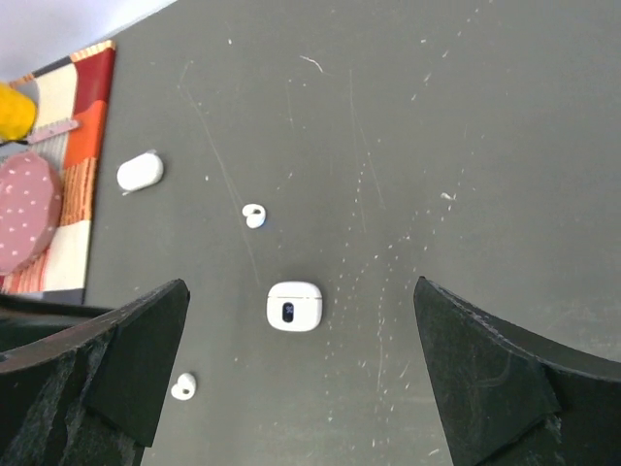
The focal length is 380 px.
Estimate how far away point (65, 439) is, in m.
0.074
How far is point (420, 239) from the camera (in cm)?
33.4
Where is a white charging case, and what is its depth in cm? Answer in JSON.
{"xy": [294, 301], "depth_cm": 34.4}
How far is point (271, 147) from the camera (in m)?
0.423
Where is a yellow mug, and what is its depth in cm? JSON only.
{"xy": [17, 111], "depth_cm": 61.2}
